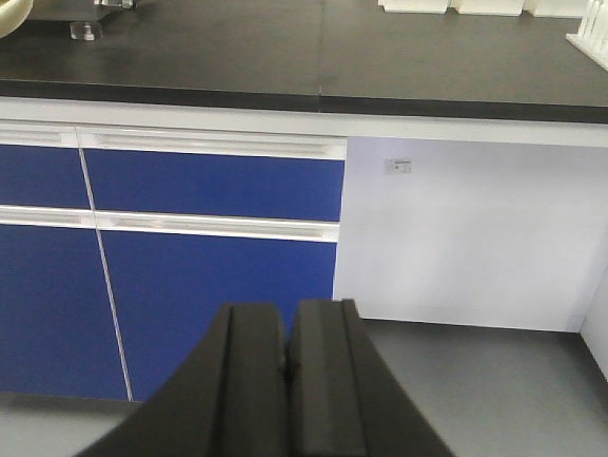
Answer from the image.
Need depth of pixel (x=326, y=438) from the camera. Give it in centimetres. Answer: 7.5 centimeters
Let me know the depth of pixel (x=604, y=1). Give it in centimetres. Answer: 88.2 centimeters
If you measured from the camera, would pixel (x=270, y=16) or pixel (x=570, y=297) be closer? Answer: Pixel (x=270, y=16)
Say which is nearer to the lens: pixel (x=3, y=58) or pixel (x=97, y=415). Answer: Pixel (x=3, y=58)
Pixel (x=54, y=214) is how far from the camera (centimetres)? Answer: 81.5 centimeters
